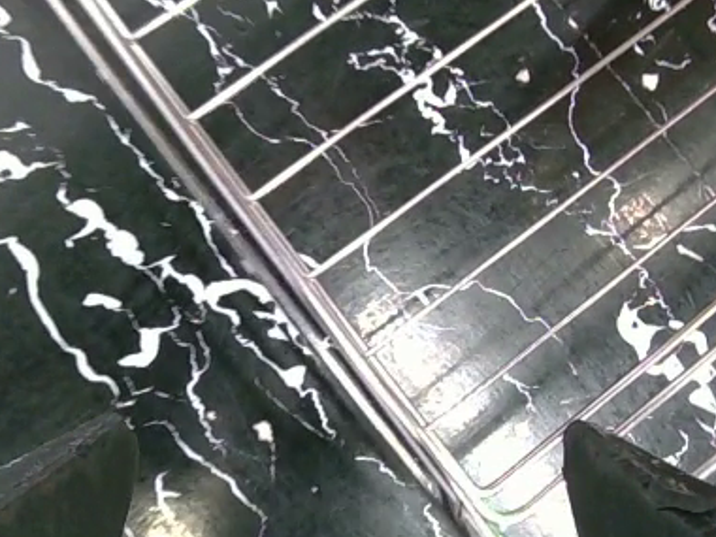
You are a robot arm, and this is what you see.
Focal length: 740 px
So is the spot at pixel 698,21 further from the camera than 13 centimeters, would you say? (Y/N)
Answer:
Y
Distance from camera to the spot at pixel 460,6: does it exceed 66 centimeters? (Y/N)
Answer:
N
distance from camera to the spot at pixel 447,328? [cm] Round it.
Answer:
26 centimeters
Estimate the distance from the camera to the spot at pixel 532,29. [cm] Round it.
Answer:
27 centimeters
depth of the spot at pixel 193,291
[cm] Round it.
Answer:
25 centimeters
